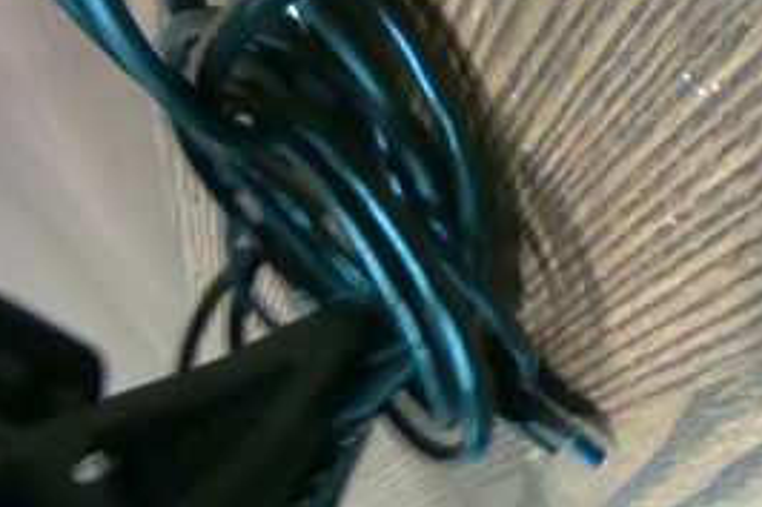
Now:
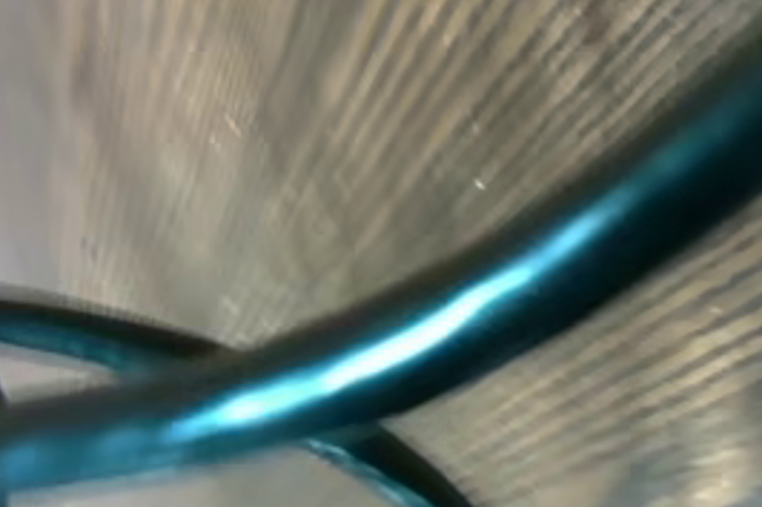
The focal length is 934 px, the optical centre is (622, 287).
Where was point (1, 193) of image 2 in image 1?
[112, 152]
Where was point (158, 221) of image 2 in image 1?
hidden
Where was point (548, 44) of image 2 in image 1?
[567, 20]
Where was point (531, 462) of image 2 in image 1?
[610, 389]
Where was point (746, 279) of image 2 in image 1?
out of view
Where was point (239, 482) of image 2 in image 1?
hidden
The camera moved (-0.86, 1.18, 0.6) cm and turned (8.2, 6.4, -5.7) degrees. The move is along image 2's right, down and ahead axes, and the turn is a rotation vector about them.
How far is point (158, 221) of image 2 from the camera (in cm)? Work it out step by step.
Match in image 1: hidden, so can't triangulate
Depth by eye ≈ 24.8 cm
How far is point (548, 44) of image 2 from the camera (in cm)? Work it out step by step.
Match in image 1: (567, 20)
Lens distortion: small
With the camera's turn undone = (567, 20) rotated by (-8.2, -6.4, 5.7) degrees = (484, 148)
Shift in y = 148 - 44 = 104 px
Pixels from centre = 148 - 287 = -139 px
Depth = (focal length × move down - pixels from centre × move ahead) / shift = (934 × 1.18 - (-139) × 0.6) / 104 = (1102.12 - (-83.4)) / 104 = 1185.52 / 104 = 11.4 cm
